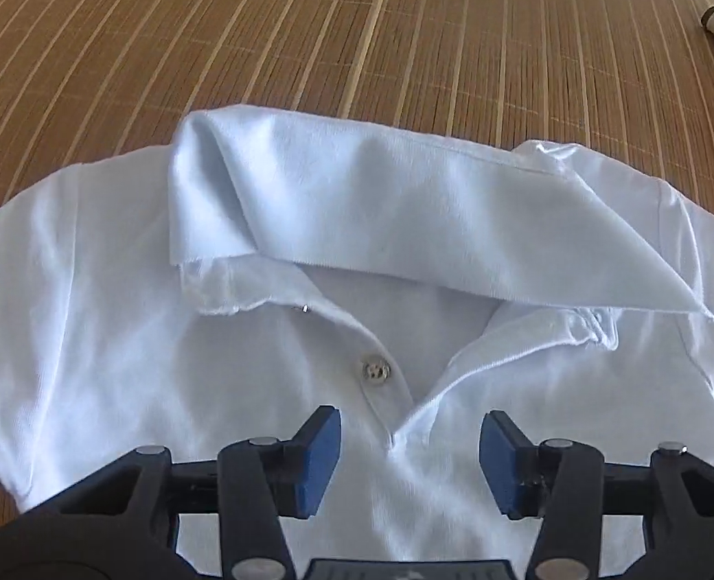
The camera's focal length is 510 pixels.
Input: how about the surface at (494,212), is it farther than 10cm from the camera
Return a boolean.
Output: true
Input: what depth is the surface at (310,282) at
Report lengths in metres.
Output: 0.225
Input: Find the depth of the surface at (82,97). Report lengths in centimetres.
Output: 26.0
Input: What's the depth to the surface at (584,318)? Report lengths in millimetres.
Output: 221
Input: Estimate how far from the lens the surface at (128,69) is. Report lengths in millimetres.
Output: 270
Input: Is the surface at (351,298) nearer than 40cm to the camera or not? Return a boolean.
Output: true
